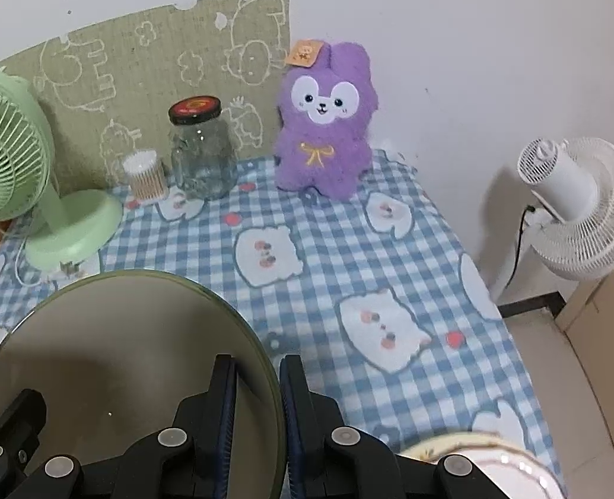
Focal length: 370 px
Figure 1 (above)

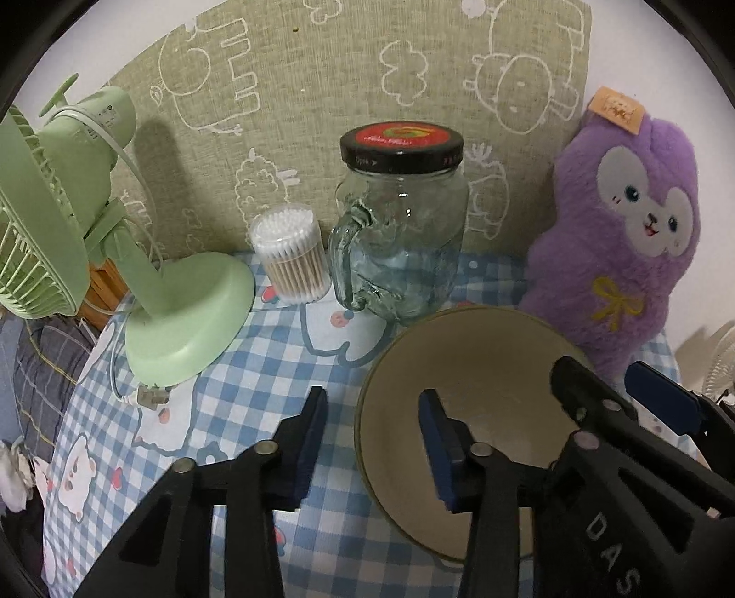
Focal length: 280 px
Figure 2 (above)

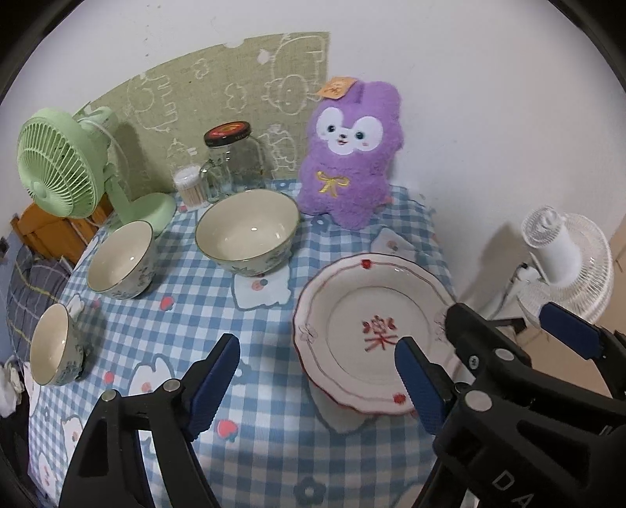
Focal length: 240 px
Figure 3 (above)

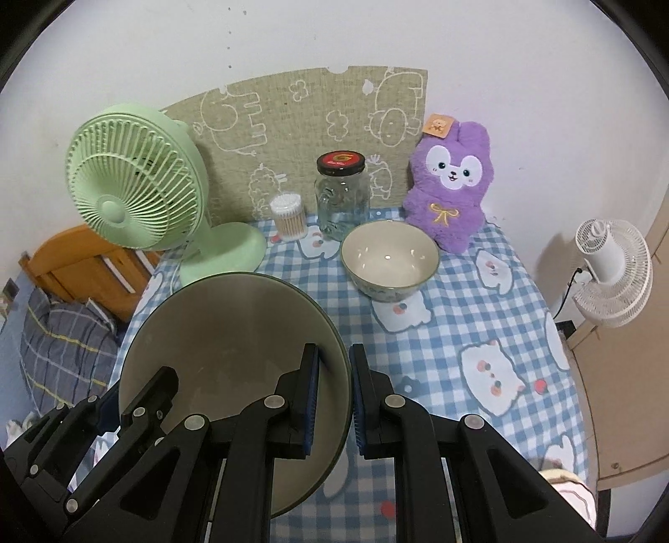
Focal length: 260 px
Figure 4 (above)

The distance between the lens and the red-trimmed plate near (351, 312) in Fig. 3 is 26.0 cm.
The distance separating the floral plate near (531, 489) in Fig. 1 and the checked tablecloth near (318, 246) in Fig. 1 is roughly 35.0 cm.
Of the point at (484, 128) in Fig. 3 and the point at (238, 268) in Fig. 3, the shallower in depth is the point at (238, 268) in Fig. 3.
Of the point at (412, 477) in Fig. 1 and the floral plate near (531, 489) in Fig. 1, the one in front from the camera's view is the point at (412, 477) in Fig. 1.
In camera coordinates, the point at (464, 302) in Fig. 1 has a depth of 38.9 cm.
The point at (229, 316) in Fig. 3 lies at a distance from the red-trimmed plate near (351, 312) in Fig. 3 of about 14.1 cm.
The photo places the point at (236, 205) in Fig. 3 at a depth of 29.9 cm.
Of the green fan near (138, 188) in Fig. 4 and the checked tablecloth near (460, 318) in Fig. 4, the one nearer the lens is the green fan.
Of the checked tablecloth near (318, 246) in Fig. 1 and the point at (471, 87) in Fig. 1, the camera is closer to the checked tablecloth near (318, 246) in Fig. 1.
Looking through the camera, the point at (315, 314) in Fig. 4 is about 11.7 cm away.
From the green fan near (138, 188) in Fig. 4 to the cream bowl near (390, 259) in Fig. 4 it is 32.8 cm.
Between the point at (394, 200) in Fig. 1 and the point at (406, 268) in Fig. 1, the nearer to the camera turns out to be the point at (406, 268) in Fig. 1.
